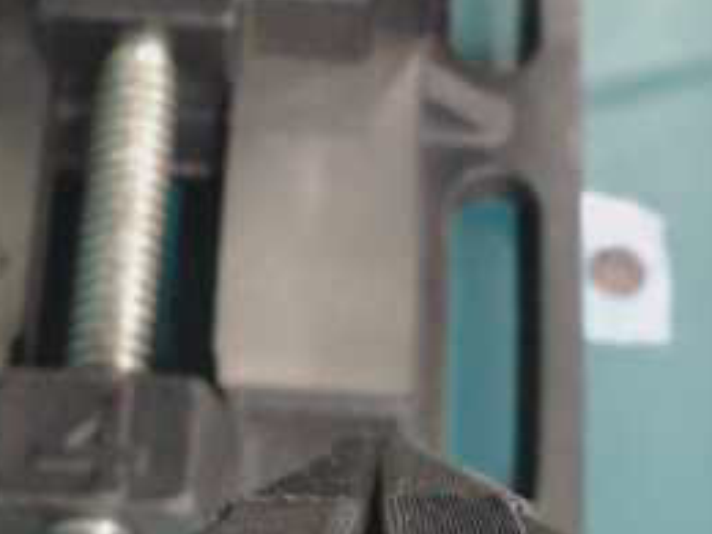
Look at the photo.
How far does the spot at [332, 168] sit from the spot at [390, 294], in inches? 1.0 in
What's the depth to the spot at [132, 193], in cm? 28.0 cm
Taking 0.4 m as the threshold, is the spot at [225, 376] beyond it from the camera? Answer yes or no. no
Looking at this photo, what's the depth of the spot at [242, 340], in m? 0.282 m
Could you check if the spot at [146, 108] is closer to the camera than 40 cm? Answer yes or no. yes
